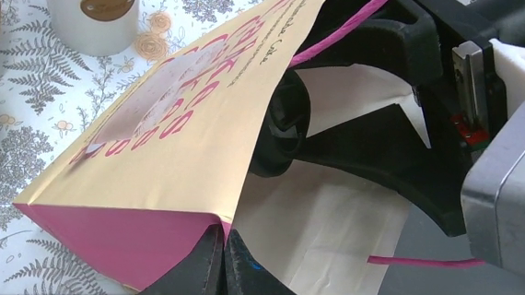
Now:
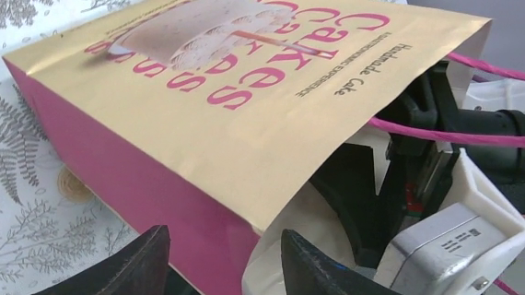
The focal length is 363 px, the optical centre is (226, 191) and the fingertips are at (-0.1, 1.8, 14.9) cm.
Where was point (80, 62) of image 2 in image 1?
[66, 172]
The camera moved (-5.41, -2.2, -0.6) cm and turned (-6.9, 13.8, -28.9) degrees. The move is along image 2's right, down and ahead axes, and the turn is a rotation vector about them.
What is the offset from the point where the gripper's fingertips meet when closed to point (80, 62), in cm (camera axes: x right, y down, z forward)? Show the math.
Same point in image 1: (66, 172)
Lens distortion: small
With the camera's turn undone = (66, 172) rotated by (6.9, -13.8, 28.9) degrees = (-8, 10)
Parallax in x = -8 - 80 = -88 px
Pixels from centre = -8 - 226 = -234 px
Depth = (focal length · move right - pixels from centre · move ahead) / parallax = (363 · (-5.41) - (-234) · (-0.6)) / (-88) = (-1963.83 - 140.4) / (-88) = -2104.23 / (-88) = 23.9 cm
Right of the camera = (x - centre x) · depth / focal length = (80 - 226) · 23.9 / 363 = -9.6 cm
Down from the camera = (y - centre y) · depth / focal length = (62 - 191) · 23.9 / 363 = -8.5 cm
From the fingertips = (right, down, depth) - fingertips = (-9.6, -8.5, 23.9) - (-0.1, 1.8, 14.9) = (-9.5, -10.3, 9.0) cm
Would the fingertips close on that exact spot? no
